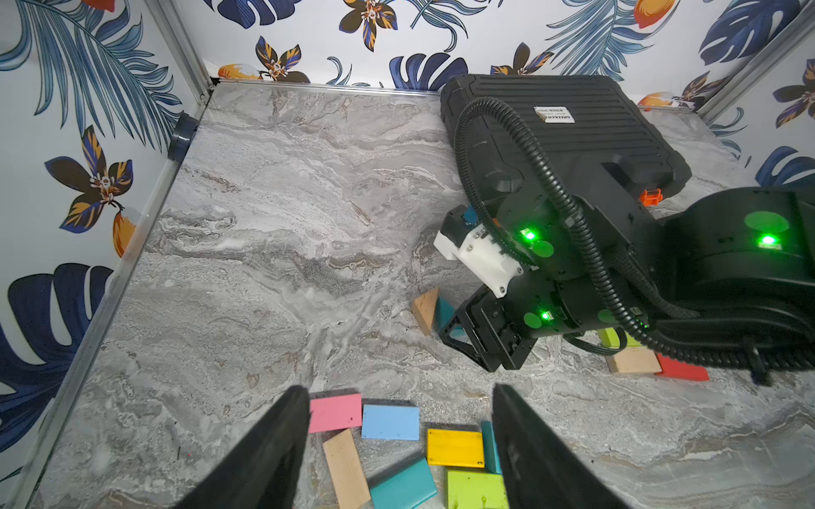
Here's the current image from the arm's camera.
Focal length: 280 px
Relative to the gripper, where exactly is the plain wood block at (x=349, y=481): left/right, above/below, ahead/behind?
5.0 cm to the left; 23.1 cm down; 8.5 cm forward.
